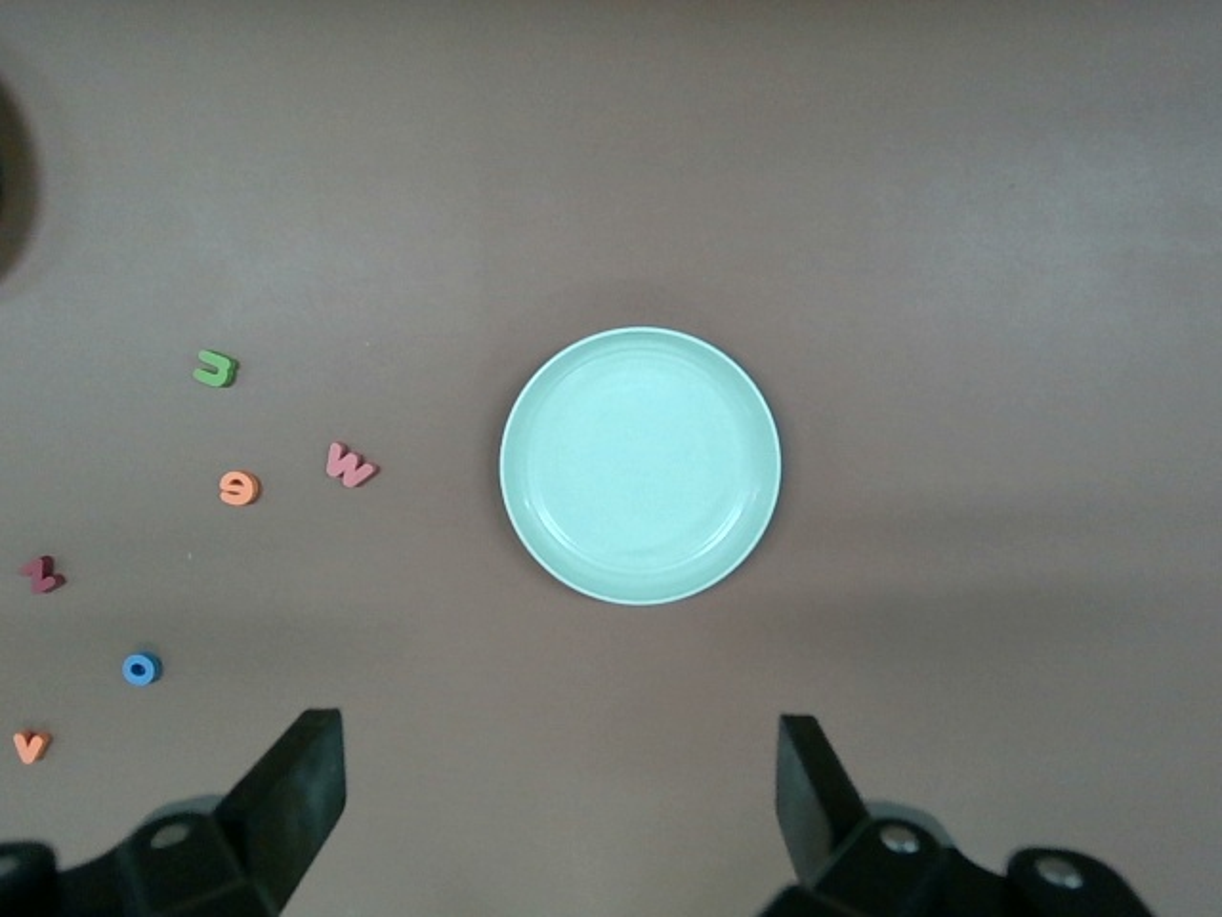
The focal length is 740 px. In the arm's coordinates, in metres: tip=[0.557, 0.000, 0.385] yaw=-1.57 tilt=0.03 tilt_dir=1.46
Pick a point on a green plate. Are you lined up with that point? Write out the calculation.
Green plate: pixel (638, 465)
Where the gripper would land: (610, 483)
Error right in the image ≈ 0.021 m
Error up in the image ≈ 0.013 m
Image right, in the arm's axes = (cos(yaw), sin(yaw)) = (cos(-1.57), sin(-1.57)) = (0.001, -1.000)
Image up, in the arm's axes = (-sin(yaw), cos(yaw)) = (1.000, 0.001)
Move = error right * image right + error up * image up = 0.021 * (0.001, -1.000) + 0.013 * (1.000, 0.001) = (0.013, -0.021) m
New position = tip + move = (0.557, 0.000) + (0.013, -0.021) = (0.570, -0.021) m
Length of the move = sqrt(0.013^2 + (-0.021)^2) = 0.025 m
Lined up (within 0.02 m)? 0.025 >= 0.02, so no
